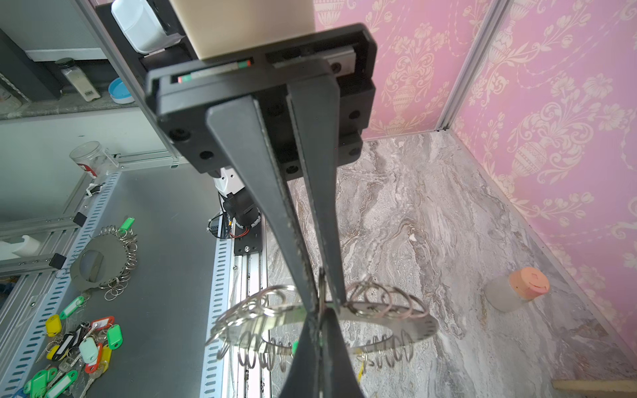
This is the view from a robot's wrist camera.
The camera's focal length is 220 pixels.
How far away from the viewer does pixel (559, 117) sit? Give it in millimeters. around 537 millimeters
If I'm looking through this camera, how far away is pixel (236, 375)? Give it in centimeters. around 43.2 centimeters
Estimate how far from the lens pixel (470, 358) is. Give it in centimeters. around 44.6 centimeters
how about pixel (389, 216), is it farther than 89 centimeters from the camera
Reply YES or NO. NO
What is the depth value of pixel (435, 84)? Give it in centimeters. around 78.5 centimeters
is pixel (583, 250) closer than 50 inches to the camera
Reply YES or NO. YES
